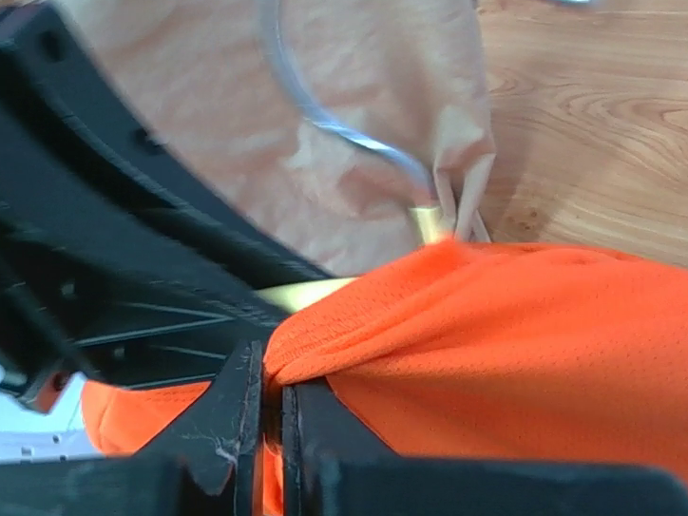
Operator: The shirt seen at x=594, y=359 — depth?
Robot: Estimated at 12.0 cm.
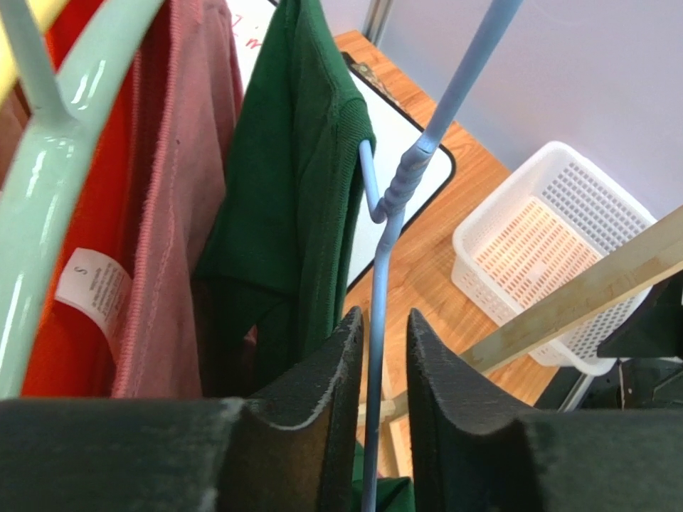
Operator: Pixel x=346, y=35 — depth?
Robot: Estimated at 92.1 cm.
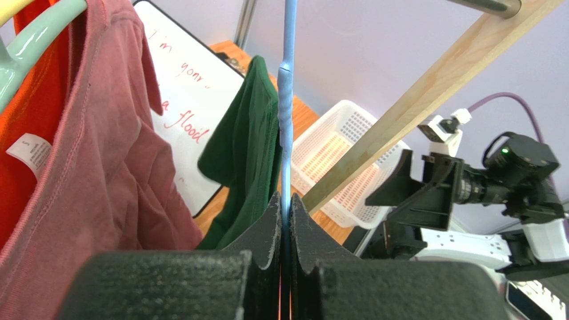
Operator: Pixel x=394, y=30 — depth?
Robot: Estimated at 72.0 cm.
